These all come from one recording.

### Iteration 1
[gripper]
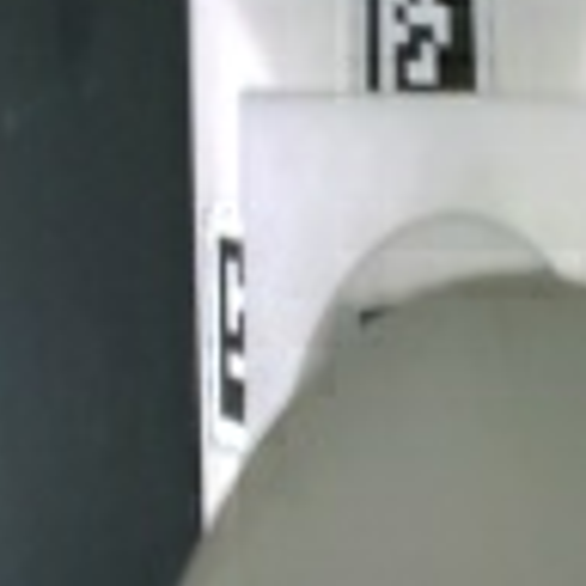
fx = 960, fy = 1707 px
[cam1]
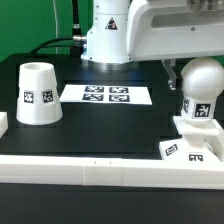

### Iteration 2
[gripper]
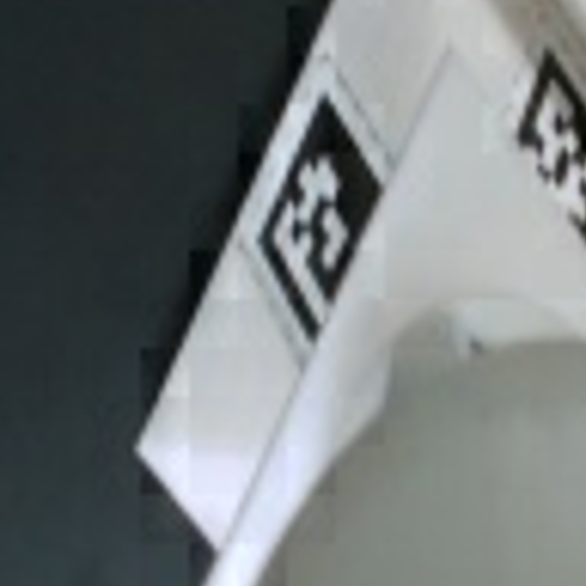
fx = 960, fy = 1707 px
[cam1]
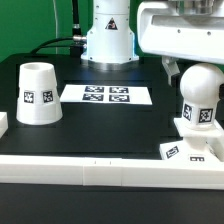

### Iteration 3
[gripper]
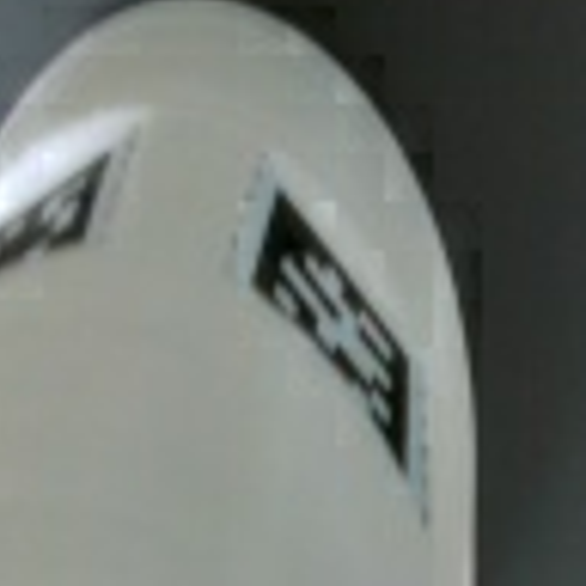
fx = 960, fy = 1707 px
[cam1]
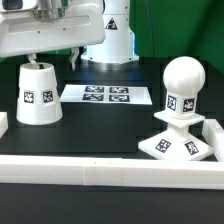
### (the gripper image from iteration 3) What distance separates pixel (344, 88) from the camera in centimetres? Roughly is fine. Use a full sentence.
Pixel (344, 88) lies at roughly 14 centimetres from the camera.

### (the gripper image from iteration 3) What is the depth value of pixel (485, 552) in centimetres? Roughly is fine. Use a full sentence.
Pixel (485, 552) has a depth from the camera of 16 centimetres.

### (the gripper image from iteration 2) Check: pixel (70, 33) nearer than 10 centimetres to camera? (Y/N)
N

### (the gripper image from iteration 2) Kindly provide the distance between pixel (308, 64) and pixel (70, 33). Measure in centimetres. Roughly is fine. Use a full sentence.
The distance separating pixel (308, 64) and pixel (70, 33) is roughly 5 centimetres.

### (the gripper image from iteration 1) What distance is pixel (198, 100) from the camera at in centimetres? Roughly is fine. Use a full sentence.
The camera sees pixel (198, 100) at a depth of 19 centimetres.

